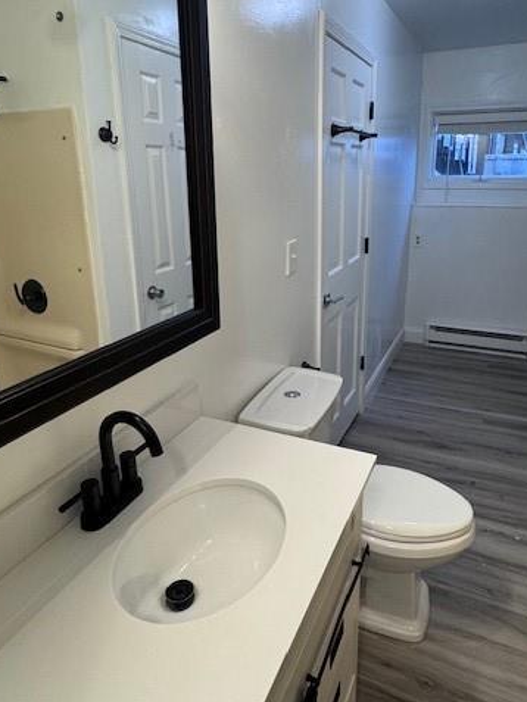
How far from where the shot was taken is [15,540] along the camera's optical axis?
890 millimetres

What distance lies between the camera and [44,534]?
3.11 ft

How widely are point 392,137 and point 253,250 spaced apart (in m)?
2.03

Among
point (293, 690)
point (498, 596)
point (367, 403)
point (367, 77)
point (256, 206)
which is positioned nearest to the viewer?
point (293, 690)

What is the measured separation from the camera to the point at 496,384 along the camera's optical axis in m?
3.44

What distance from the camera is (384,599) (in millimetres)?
1722

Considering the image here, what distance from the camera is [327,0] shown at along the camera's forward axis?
5.87ft

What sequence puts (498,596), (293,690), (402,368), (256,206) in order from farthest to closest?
(402,368)
(498,596)
(256,206)
(293,690)

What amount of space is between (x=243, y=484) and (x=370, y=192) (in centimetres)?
205

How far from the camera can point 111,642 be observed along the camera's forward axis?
2.47ft

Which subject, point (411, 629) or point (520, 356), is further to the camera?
point (520, 356)

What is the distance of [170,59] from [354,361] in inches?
80.8

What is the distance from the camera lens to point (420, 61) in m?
3.52

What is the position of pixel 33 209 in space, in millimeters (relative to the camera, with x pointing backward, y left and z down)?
(-803, 380, -237)

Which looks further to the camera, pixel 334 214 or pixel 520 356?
pixel 520 356

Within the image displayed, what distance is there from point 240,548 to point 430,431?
6.86 ft

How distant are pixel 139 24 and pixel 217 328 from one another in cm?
71

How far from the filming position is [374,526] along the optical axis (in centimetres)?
149

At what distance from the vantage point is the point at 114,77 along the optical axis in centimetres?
92

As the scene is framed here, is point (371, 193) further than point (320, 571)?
Yes

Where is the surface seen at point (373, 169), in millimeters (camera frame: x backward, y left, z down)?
(-2641, -625, -1033)

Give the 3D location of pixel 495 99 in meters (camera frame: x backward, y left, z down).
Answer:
(-3.52, -1.80, -1.96)

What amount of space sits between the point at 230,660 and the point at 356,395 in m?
2.32
